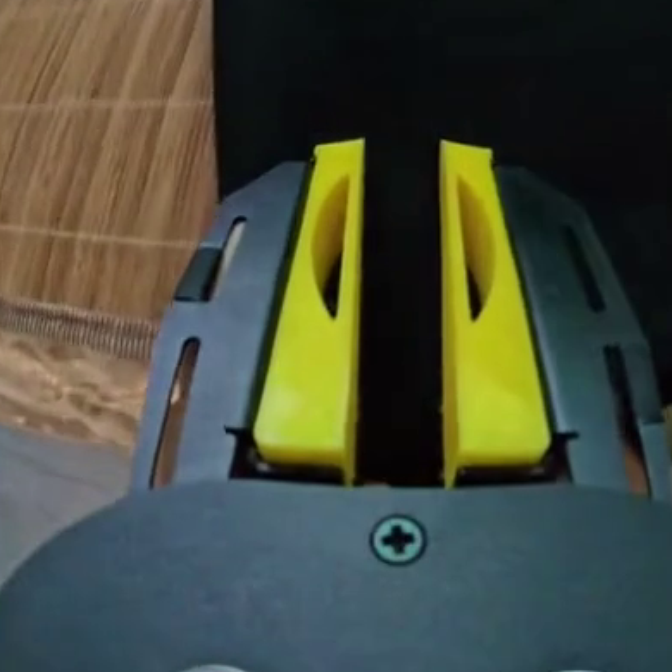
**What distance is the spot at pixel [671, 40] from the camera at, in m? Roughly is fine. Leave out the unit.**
0.19

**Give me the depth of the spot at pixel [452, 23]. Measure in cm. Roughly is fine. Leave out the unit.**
21

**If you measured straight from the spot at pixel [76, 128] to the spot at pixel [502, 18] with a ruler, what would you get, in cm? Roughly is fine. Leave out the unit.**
27

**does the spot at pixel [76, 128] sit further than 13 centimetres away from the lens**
Yep

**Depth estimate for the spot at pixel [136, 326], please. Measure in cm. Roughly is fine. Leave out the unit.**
26

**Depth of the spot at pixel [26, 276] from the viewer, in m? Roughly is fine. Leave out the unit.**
0.27

